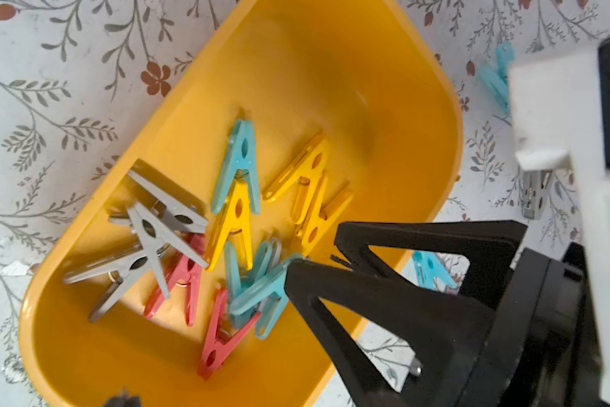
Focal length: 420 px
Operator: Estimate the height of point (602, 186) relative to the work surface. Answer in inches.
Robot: 7.5 inches.
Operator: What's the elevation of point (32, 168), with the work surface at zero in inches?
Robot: 0.0 inches.
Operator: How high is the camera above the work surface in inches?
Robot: 9.6 inches.
